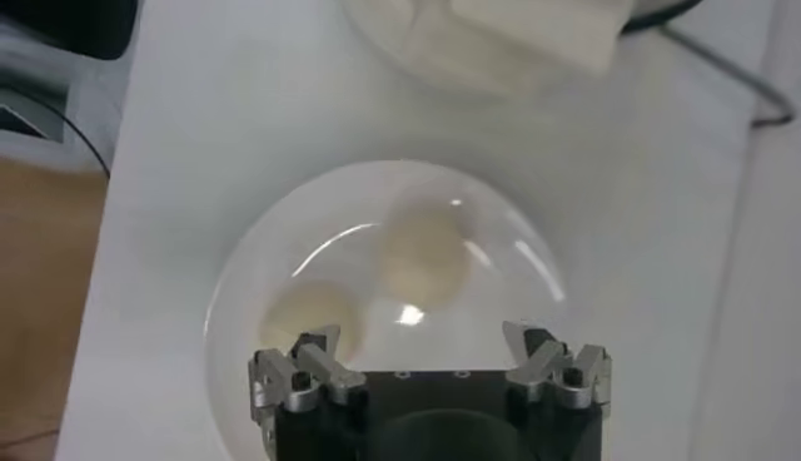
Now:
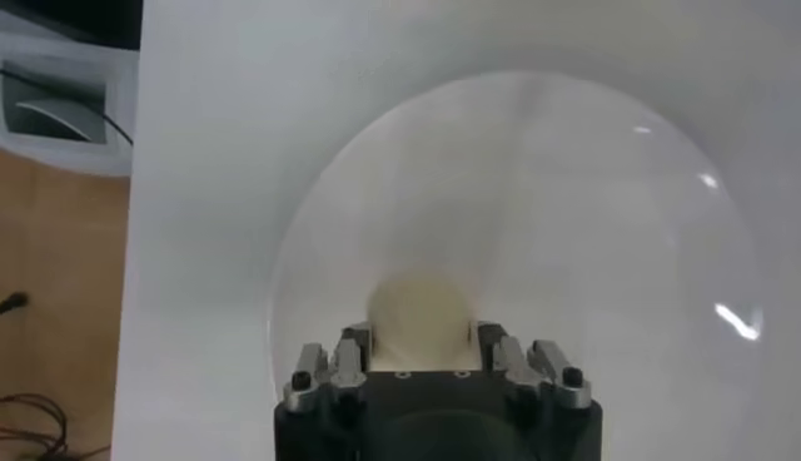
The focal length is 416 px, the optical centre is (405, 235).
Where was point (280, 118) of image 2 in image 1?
[230, 172]
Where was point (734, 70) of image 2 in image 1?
[565, 169]
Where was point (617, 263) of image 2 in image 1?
[473, 300]
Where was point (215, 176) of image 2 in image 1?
[175, 211]
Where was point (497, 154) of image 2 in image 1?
[390, 214]
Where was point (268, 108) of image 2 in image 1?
[221, 164]
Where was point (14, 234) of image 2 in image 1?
out of view
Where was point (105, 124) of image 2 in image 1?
[64, 125]
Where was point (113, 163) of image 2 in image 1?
[67, 161]
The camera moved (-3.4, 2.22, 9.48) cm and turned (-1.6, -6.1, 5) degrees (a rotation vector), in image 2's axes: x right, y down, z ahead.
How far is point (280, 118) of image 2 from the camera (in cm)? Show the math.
In image 1: (230, 172)
Lens distortion: small
With the camera's turn undone = (230, 172) rotated by (1.6, 6.1, -5) degrees = (274, 176)
Shift in y = 176 − 118 = 58 px
Pixels from centre = 176 − 235 = -59 px
Depth = (focal length × move down − pixels from centre × move ahead) / shift = (416 × 2.22 − (-59) × 9.48) / 58 = (923.52 − (-559.32)) / 58 = 1482.84 / 58 = 25.6 cm
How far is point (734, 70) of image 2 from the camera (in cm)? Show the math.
In image 1: (565, 169)
Lens distortion: small
With the camera's turn undone = (565, 169) rotated by (1.6, 6.1, -5) degrees = (612, 137)
Shift in x = 612 − 734 = -122 px
Pixels from centre = 612 − 405 = 207 px
Depth = (focal length × move right − pixels from centre × move ahead) / shift = (416 × (-3.4) − 207 × 9.48) / (-122) = (-1414.4 − 1962.36) / (-122) = -3376.76 / (-122) = 27.7 cm
